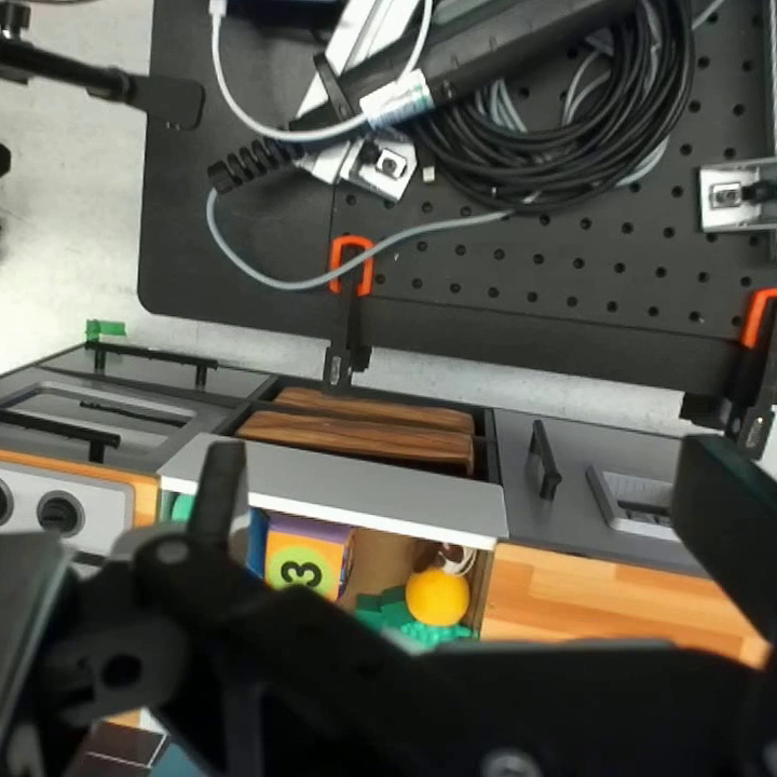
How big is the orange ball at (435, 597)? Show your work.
True size ≈ 6.0 cm
Edge pixels: (406, 588), (466, 607)
Size in pixels = √((466 - 406)² + (607 - 588)²) = 63 px
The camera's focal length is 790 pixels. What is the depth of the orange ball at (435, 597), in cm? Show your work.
Distance = focal length × true size / size in pixels = 790 × 6.0 / 63 = 75.2 cm
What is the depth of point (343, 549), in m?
0.74
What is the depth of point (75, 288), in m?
1.35
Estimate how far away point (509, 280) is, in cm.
53.8
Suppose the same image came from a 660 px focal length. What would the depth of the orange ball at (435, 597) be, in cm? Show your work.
Distance = focal length × true size / size in pixels = 660 × 6.0 / 63 = 62.9 cm
